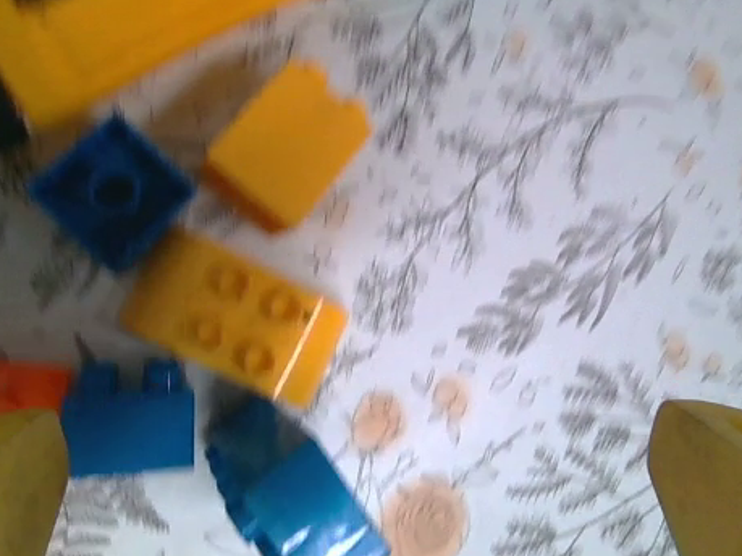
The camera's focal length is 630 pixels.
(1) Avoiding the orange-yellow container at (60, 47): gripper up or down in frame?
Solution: down
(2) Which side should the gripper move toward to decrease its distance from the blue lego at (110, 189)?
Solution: left
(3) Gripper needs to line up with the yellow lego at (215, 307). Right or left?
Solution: left
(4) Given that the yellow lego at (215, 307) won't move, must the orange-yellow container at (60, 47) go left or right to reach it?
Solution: right
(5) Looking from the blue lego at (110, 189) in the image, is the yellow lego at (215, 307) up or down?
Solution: down
